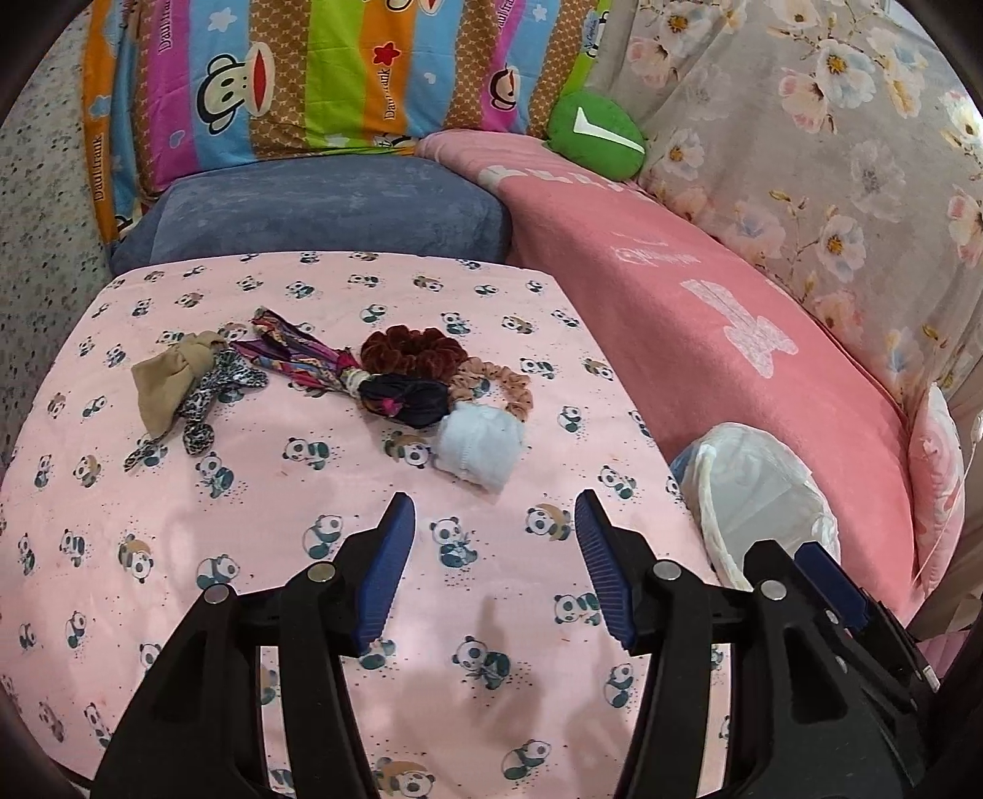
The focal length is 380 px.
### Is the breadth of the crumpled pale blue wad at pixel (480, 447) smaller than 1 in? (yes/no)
no

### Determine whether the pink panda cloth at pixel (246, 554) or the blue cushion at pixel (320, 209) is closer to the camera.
Should be the pink panda cloth.

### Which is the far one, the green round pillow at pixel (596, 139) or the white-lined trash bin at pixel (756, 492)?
Farther: the green round pillow

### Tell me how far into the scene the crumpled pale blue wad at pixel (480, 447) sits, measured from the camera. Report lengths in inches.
9.8 in from the camera.

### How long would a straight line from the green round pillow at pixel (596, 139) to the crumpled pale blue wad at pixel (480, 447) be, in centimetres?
About 122.0 cm.

